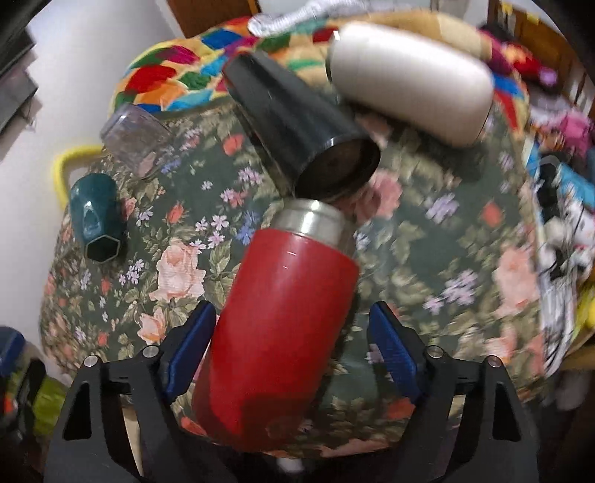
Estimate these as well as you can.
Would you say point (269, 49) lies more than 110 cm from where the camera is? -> No
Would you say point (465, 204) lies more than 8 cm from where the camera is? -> Yes
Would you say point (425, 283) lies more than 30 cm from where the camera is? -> No
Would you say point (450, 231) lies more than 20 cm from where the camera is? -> No
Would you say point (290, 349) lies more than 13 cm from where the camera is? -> No
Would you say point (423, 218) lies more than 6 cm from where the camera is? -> Yes
